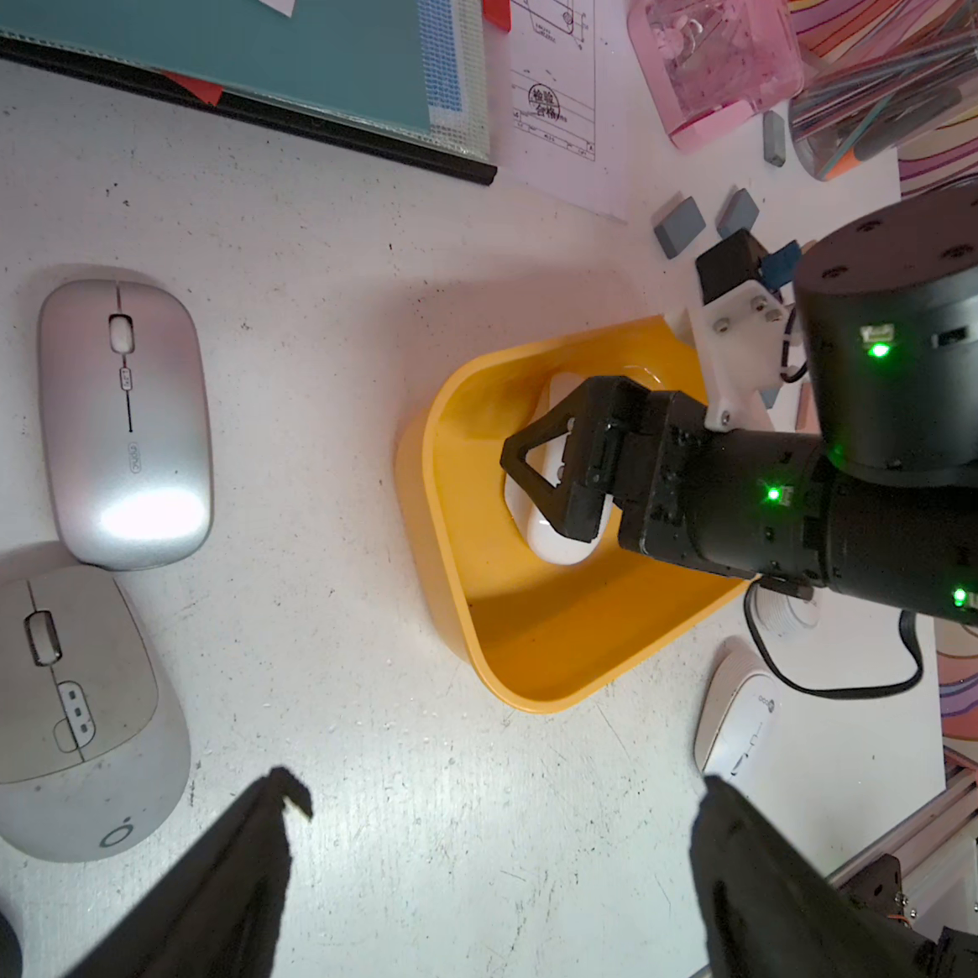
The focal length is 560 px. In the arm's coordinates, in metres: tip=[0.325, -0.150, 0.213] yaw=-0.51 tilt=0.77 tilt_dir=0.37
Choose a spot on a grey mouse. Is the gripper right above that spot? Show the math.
Grey mouse: pixel (126, 428)
Spot straight below the gripper: (267, 648)
Gap right in the image ≈ -0.060 m
Gap up in the image ≈ 0.088 m
Image right, in the arm's axes = (cos(yaw), sin(yaw)) = (cos(-0.51), sin(-0.51)) = (0.873, -0.488)
Image up, in the arm's axes = (-sin(yaw), cos(yaw)) = (0.488, 0.873)
Move = gap right · image right + gap up · image up = -0.060 · (0.873, -0.488) + 0.088 · (0.488, 0.873) = (-0.009, 0.106) m
New position = tip + move = (0.325, -0.150) + (-0.009, 0.106) = (0.316, -0.044) m
Distance to move = √((-0.009)² + 0.106²) = 0.106 m
Lined up (within 0.02 m)? 0.106 ≥ 0.02, so no
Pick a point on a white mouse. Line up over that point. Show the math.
White mouse: pixel (70, 740)
Spot straight below the gripper: (267, 648)
Gap right in the image ≈ -0.071 m
Gap up in the image ≈ -0.019 m
Image right, in the arm's axes = (cos(yaw), sin(yaw)) = (cos(-0.51), sin(-0.51)) = (0.873, -0.488)
Image up, in the arm's axes = (-sin(yaw), cos(yaw)) = (0.488, 0.873)
Move = gap right · image right + gap up · image up = -0.071 · (0.873, -0.488) + (-0.019) · (0.488, 0.873) = (-0.071, 0.018) m
New position = tip + move = (0.325, -0.150) + (-0.071, 0.018) = (0.254, -0.132) m
Distance to move = √((-0.071)² + 0.018²) = 0.073 m
Already lined up (within 0.02 m)? 0.073 ≥ 0.02, so no
